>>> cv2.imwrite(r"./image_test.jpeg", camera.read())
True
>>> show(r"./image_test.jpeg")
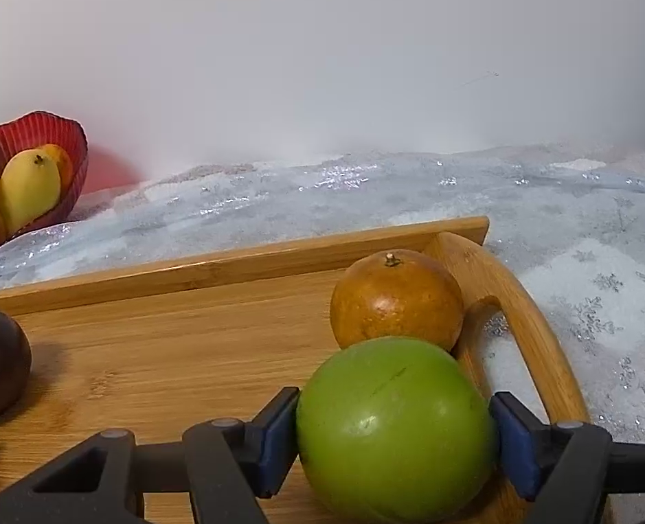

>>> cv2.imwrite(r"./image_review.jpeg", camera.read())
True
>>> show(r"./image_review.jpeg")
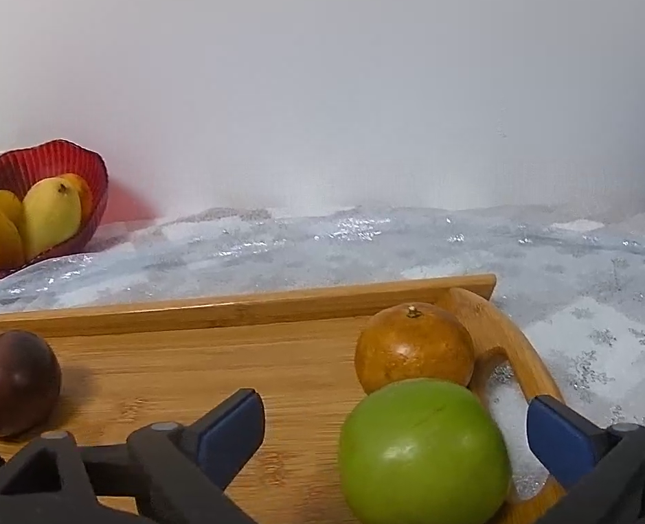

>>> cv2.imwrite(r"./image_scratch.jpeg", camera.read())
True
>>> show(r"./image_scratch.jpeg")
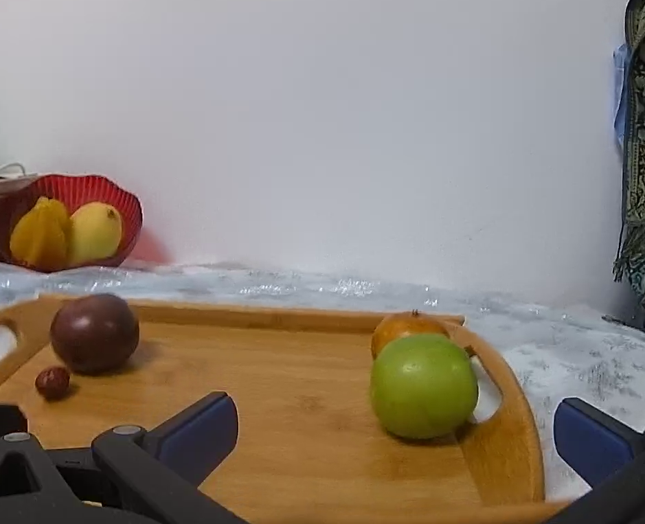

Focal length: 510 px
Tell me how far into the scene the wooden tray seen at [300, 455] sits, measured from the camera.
It's about 25.5 cm away.
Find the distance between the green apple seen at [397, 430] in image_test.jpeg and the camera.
10.7 cm or so.
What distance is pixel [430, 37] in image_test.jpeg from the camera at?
Somewhere near 51.9 cm.
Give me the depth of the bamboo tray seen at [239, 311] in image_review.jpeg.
It's about 31.5 cm away.
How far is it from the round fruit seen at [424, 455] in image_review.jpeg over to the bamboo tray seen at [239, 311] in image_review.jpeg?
19.3 cm or so.
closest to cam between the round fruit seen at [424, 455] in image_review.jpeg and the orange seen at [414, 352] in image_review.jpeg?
Looks like the round fruit.
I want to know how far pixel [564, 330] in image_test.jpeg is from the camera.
Roughly 22.0 cm from the viewpoint.
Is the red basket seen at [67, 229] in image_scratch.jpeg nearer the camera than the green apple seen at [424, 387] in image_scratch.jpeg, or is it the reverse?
It looks like the green apple is nearer.
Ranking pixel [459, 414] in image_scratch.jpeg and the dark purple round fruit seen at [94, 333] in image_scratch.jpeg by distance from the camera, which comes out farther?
The dark purple round fruit seen at [94, 333] in image_scratch.jpeg.
